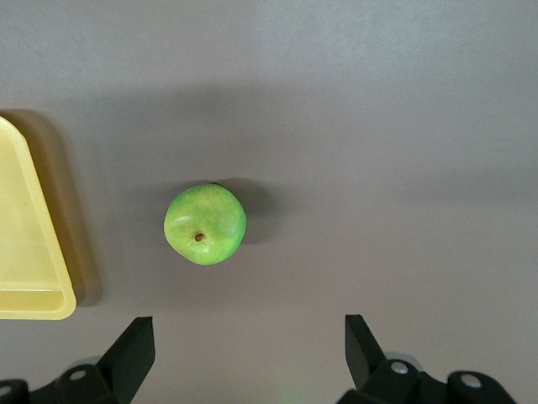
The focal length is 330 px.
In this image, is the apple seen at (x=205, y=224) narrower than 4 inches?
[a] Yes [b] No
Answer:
a
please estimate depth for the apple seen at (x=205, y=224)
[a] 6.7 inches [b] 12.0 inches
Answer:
b
